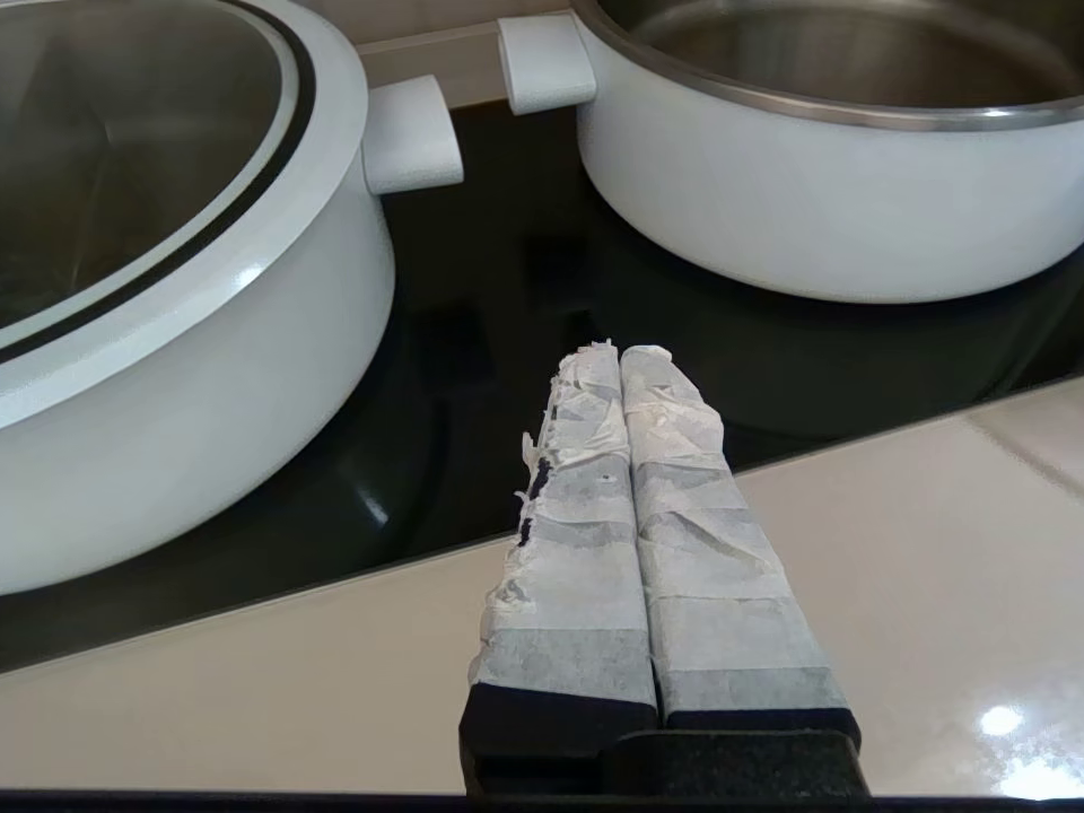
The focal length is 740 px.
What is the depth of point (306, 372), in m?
0.301
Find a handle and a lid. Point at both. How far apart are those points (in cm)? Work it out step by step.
Handle: pixel (549, 77), depth ≈ 36.1 cm
Lid: pixel (67, 148), depth ≈ 37.3 cm
Gap in the image plane ≈ 25.0 cm
Depth gap = 37.3 − 36.1 = 1.2 cm
Distance = √(gap in the image plane² + depth gap²) = √(25.0² + 1.2²) = 25.0 cm
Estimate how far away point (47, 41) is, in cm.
37.3
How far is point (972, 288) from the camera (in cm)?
36.7
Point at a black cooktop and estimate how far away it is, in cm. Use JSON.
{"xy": [529, 274], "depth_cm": 41.0}
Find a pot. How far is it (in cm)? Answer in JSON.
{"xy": [865, 150], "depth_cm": 30.9}
